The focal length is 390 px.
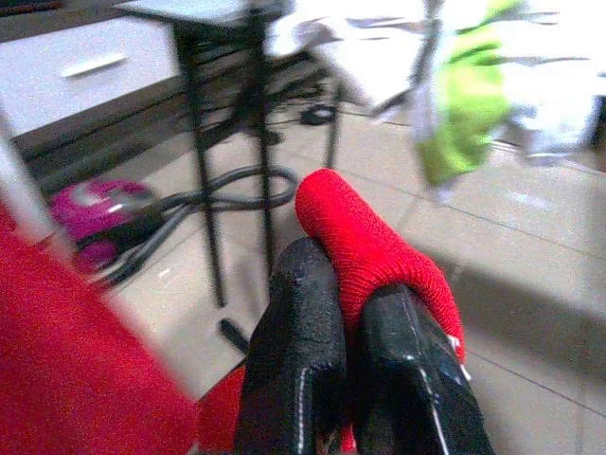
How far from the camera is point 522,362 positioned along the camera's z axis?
87.1 cm

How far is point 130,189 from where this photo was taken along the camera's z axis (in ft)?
3.463

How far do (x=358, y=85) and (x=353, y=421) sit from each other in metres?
0.341

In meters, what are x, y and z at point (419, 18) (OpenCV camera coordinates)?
(0.111, -0.205, 0.376)

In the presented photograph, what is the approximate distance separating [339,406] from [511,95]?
0.342 metres

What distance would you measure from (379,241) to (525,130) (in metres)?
0.322

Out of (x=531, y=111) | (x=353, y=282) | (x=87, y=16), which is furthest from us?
(x=87, y=16)

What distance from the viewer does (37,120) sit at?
0.917m

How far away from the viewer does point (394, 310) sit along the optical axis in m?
0.062

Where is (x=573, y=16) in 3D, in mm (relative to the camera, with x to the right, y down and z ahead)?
(245, -194, 354)

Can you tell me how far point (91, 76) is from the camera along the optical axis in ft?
3.233

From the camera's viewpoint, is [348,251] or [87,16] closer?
[348,251]

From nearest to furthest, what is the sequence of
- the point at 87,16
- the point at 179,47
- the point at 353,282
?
the point at 353,282 → the point at 179,47 → the point at 87,16

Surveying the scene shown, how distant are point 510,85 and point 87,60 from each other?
3.321ft

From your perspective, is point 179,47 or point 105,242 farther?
point 105,242

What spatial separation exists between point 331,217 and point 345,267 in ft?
0.049

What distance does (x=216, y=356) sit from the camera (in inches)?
34.12

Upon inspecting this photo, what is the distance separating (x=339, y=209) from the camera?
82 mm

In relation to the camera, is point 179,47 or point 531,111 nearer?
point 531,111

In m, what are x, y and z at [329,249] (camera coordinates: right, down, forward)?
(0.004, 0.004, 0.077)

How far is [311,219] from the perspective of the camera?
0.088 meters

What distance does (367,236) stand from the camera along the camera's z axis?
0.072 meters

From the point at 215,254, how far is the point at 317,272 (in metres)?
0.803
